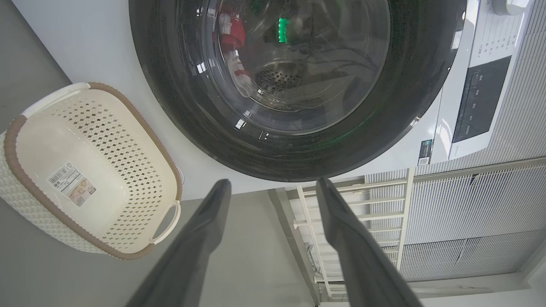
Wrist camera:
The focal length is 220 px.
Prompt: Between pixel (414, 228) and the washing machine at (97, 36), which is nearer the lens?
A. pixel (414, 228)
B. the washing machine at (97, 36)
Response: B. the washing machine at (97, 36)

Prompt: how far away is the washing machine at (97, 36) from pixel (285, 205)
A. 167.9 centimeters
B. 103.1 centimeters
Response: A. 167.9 centimeters

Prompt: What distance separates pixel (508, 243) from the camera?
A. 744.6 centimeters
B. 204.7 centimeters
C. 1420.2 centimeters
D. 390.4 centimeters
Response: B. 204.7 centimeters

